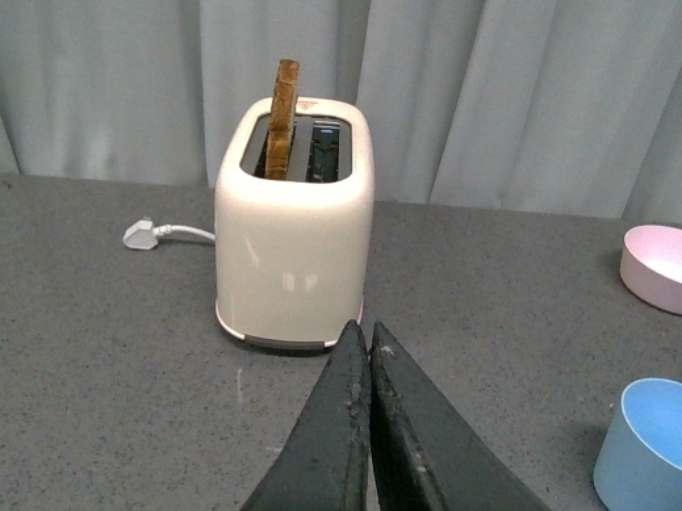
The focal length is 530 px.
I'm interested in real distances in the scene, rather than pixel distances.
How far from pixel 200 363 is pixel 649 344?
0.428 metres

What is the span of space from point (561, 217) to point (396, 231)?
0.785 ft

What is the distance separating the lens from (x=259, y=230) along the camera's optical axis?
0.391 metres

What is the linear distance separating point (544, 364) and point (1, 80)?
0.723 metres

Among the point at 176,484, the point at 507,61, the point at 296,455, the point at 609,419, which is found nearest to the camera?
the point at 296,455

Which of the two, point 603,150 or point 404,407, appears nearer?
point 404,407

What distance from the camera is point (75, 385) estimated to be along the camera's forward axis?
41.8cm

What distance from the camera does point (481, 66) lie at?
599 millimetres

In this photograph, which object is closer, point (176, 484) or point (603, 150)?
point (176, 484)

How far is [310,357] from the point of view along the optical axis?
46.8cm

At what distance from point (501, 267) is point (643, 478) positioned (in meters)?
0.300

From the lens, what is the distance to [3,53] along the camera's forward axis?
62.6 centimetres

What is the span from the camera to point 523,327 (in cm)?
52.8

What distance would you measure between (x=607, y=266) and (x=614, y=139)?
0.517ft

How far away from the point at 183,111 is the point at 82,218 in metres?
0.185

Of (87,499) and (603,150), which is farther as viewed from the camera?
(603,150)

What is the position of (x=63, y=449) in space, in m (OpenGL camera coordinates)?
(-0.201, -0.141, -0.370)

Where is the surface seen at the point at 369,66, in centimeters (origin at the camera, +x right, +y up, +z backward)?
(3.3, 21.9, -60.4)

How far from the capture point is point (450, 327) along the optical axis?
52.0 cm

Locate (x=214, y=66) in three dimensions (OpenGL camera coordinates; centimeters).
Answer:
(-15.2, 22.8, -61.9)

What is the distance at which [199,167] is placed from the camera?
0.711m

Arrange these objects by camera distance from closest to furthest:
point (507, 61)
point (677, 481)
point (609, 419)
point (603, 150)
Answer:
point (677, 481) → point (609, 419) → point (507, 61) → point (603, 150)

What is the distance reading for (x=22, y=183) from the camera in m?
0.688
